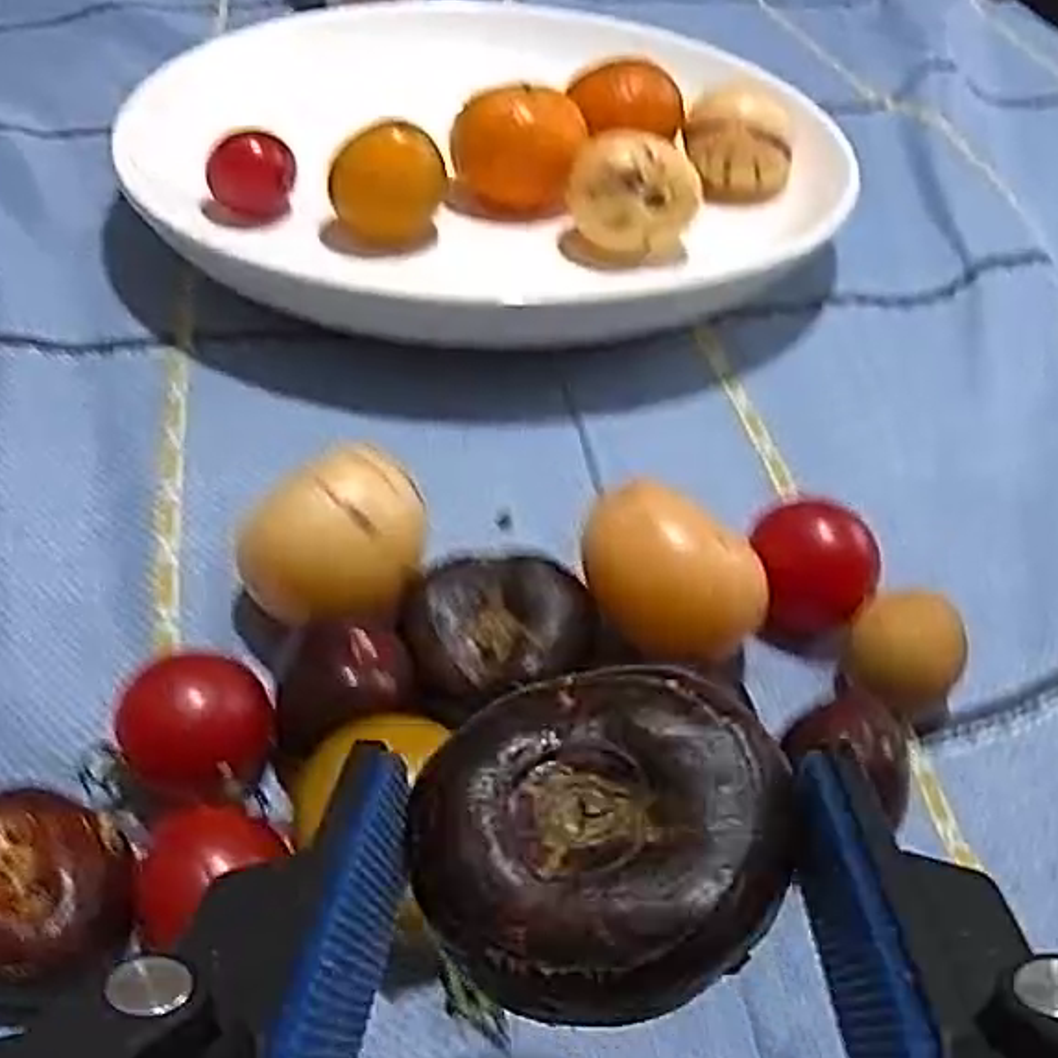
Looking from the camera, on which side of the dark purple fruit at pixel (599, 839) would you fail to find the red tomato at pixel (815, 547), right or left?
Left.
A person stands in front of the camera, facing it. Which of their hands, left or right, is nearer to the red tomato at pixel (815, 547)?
Left.
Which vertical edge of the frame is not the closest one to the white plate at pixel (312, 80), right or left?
Right.
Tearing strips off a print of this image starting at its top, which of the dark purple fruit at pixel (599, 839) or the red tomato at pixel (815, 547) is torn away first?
The red tomato.
